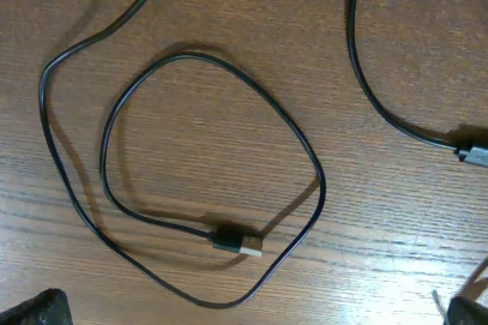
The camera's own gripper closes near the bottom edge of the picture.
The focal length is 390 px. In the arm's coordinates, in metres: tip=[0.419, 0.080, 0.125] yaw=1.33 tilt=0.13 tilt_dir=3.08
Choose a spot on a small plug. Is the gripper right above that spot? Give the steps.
Small plug: pixel (230, 239)
Going straight down, the gripper lands at: (267, 160)
Error right in the picture ≈ -0.021 m
Error up in the picture ≈ -0.046 m
Picture right, in the arm's axes = (cos(yaw), sin(yaw)) = (cos(1.33), sin(1.33)) = (0.238, 0.971)
Picture up, in the arm's axes = (-sin(yaw), cos(yaw)) = (-0.971, 0.238)
Move = error right · picture right + error up · picture up = -0.021 · (0.238, 0.971) + (-0.046) · (-0.971, 0.238) = (0.040, -0.031) m
New position = tip + move = (0.419, 0.080) + (0.040, -0.031) = (0.459, 0.049) m
Distance to move = √(0.040² + (-0.031)²) = 0.051 m
Lined up (within 0.02 m)? 0.051 ≥ 0.02, so no
